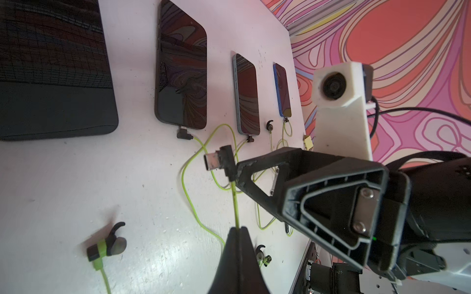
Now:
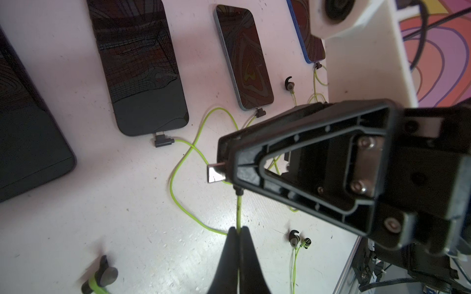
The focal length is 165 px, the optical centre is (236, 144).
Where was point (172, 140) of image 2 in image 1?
[191, 136]
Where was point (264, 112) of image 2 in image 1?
[253, 140]
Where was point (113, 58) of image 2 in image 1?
[166, 57]
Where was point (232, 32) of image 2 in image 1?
[242, 75]
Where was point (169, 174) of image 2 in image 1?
[181, 165]
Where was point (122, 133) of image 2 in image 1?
[156, 117]
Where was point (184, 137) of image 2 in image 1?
[198, 137]
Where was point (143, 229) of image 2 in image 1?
[151, 209]
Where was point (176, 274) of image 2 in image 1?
[167, 264]
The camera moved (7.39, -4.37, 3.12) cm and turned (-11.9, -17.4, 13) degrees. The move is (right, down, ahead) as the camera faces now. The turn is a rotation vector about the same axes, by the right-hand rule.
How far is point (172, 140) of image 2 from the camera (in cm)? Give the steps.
Same point in image 1: (191, 136)
Lens distortion: small
Without the rotation = (191, 136) rotated by (11.9, 17.4, -13) degrees = (237, 107)
Shift in x = 237 - 172 = 65 px
Pixels from centre = 237 - 236 = 1 px
Depth = (focal length * move right - pixels from centre * move ahead) / shift = (165 * 7.39 - 1 * 3.12) / 65 = (1219.35 - 3.12) / 65 = 1216.23 / 65 = 18.7 cm
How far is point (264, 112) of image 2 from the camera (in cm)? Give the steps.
Same point in image 1: (253, 140)
Lens distortion: small
Without the rotation = (253, 140) rotated by (11.9, 17.4, -13) degrees = (302, 93)
Shift in x = 302 - 264 = 38 px
Pixels from centre = 302 - 236 = 66 px
Depth = (focal length * move right - pixels from centre * move ahead) / shift = (165 * 7.39 - 66 * 3.12) / 38 = (1219.35 - 205.92) / 38 = 1013.43 / 38 = 26.7 cm
